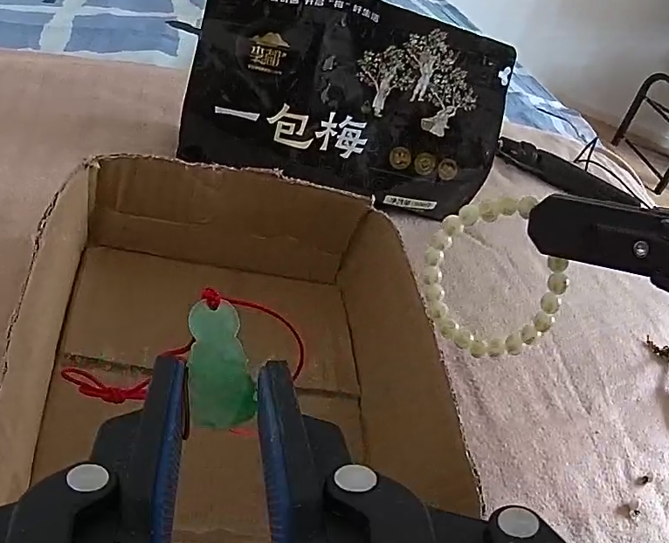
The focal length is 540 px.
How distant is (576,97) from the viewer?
2057mm

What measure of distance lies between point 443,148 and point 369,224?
0.423 feet

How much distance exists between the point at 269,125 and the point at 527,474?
0.27 meters

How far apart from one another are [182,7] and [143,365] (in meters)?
0.57

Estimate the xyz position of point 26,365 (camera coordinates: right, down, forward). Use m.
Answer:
(-0.117, 0.038, 0.181)

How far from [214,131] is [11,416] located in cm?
23.7

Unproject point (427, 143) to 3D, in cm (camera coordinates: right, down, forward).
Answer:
(7.1, -9.3, 39.0)

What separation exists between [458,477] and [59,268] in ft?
0.65

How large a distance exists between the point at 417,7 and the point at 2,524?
1.25m

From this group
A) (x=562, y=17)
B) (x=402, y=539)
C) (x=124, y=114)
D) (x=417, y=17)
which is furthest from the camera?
(x=562, y=17)

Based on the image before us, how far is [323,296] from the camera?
0.32 metres

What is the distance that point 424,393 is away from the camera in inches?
9.32

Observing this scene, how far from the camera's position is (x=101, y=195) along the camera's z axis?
0.26 meters

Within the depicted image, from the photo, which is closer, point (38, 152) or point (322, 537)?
point (322, 537)

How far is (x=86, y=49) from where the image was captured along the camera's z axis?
478 millimetres

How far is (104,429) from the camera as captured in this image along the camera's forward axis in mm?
91

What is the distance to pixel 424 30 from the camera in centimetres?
34.7

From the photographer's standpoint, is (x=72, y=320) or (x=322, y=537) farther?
(x=72, y=320)

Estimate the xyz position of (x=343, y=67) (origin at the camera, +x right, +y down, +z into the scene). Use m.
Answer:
(0.010, -0.138, 0.351)

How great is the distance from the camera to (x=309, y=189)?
0.29m

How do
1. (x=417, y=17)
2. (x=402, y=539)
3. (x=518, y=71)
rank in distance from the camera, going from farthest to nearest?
(x=518, y=71)
(x=417, y=17)
(x=402, y=539)

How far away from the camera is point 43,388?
8.02 inches

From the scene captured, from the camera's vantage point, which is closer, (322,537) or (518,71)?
(322,537)
